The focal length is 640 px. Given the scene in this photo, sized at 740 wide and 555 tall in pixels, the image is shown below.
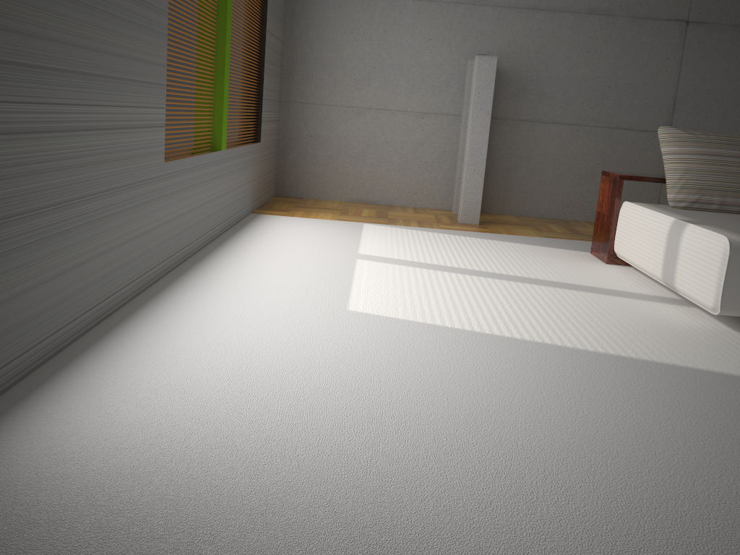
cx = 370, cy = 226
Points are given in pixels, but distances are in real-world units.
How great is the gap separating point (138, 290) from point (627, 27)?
6.08 m

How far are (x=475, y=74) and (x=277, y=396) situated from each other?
15.5 ft

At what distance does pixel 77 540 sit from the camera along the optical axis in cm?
147

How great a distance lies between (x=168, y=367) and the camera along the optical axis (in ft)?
8.05

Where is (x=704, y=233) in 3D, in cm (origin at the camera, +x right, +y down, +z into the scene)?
(194, 4, 370)

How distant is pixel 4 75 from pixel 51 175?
443mm

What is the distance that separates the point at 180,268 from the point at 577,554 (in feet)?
9.62

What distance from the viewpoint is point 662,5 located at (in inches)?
276

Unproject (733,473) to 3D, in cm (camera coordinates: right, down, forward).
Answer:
(114, 78, 201)

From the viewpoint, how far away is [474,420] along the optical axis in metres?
2.23

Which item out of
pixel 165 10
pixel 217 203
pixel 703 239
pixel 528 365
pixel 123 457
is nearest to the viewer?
pixel 123 457

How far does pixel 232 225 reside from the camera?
5354 mm

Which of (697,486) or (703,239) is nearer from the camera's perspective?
(697,486)

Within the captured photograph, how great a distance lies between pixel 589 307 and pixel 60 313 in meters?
2.82

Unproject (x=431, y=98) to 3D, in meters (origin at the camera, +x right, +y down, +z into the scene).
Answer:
(0.69, -1.45, 7.25)

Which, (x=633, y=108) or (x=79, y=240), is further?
(x=633, y=108)

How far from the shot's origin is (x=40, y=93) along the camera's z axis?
2.21m

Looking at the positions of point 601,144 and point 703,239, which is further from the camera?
point 601,144

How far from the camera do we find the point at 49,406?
6.81 ft

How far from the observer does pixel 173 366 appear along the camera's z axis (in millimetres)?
2470

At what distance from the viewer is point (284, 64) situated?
7.22 metres

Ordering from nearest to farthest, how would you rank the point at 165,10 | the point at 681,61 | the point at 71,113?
1. the point at 71,113
2. the point at 165,10
3. the point at 681,61

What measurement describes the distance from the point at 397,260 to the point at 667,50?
4547mm
